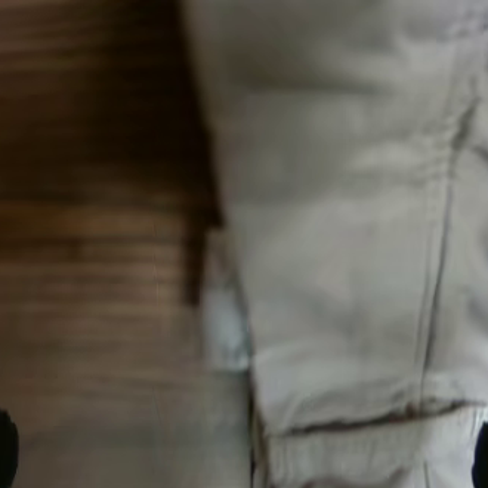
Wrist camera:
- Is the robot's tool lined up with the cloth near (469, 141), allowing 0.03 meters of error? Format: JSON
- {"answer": false}
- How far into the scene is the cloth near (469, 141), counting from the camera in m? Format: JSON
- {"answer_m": 0.137}
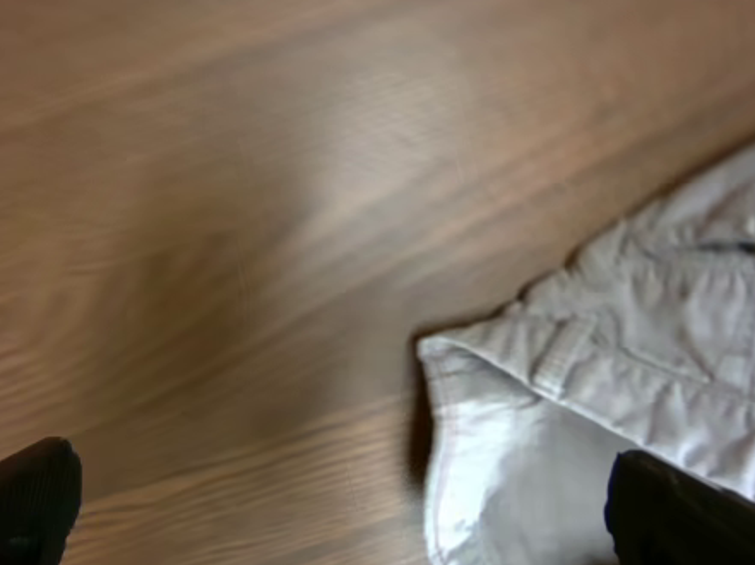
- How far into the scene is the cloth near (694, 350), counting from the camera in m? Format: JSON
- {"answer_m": 0.326}
